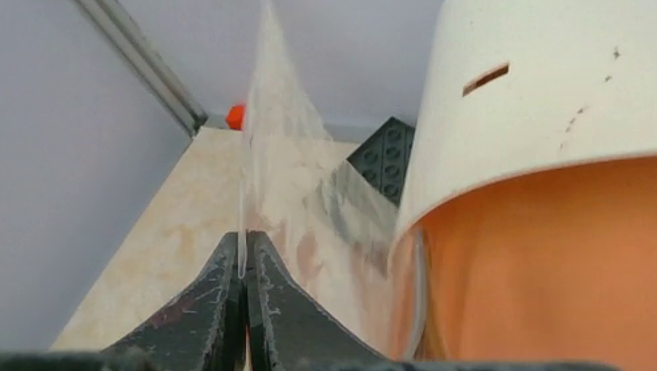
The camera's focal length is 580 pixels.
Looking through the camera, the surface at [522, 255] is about 25.1 centimeters away.
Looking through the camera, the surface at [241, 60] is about 63.9 centimeters away.
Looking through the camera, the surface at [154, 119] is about 74.8 centimeters away.
